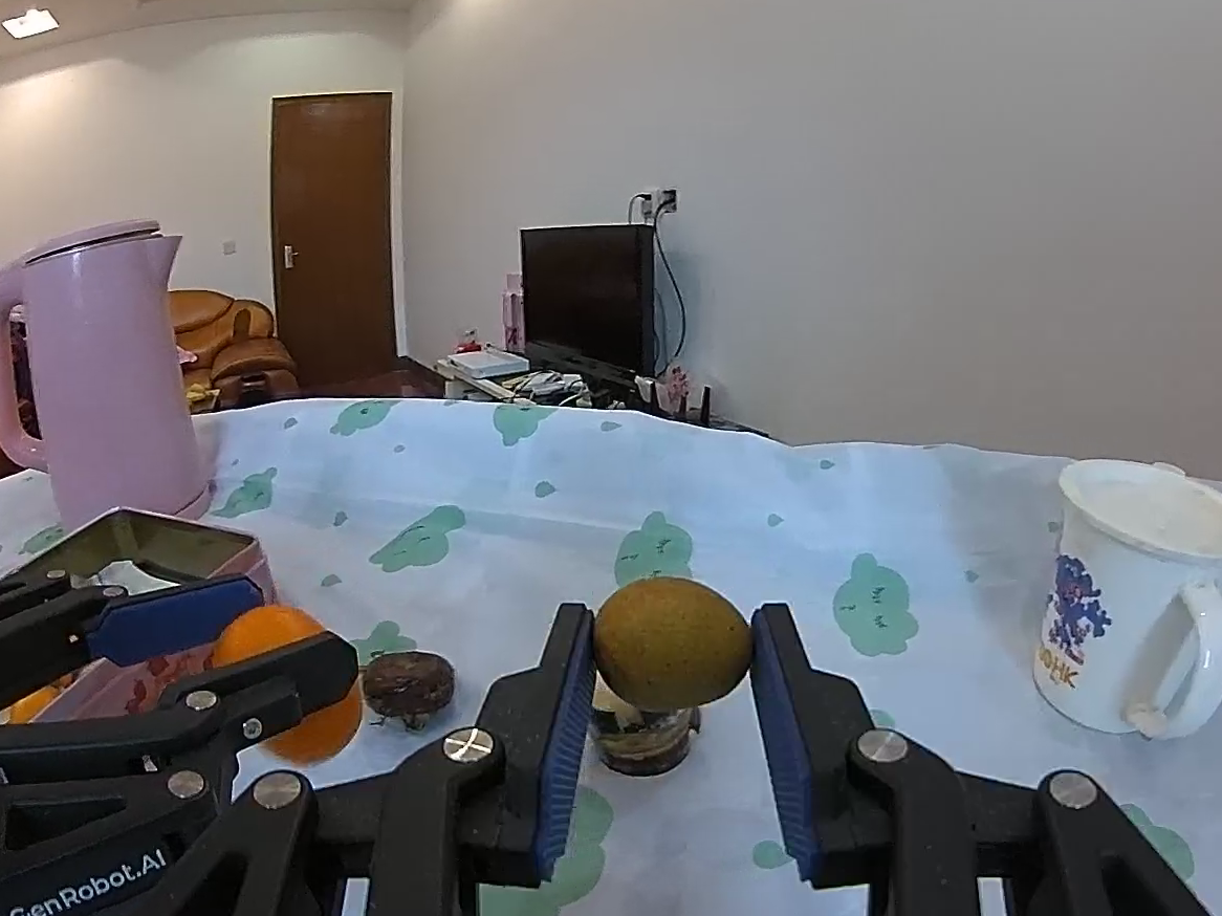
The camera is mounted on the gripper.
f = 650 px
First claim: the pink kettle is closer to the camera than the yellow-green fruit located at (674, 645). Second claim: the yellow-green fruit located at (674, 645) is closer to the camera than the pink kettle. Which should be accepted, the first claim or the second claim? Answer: the second claim
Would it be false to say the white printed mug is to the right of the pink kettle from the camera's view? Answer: no
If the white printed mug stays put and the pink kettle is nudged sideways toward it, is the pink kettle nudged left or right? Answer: right
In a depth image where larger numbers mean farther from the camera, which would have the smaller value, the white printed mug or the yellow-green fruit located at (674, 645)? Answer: the yellow-green fruit
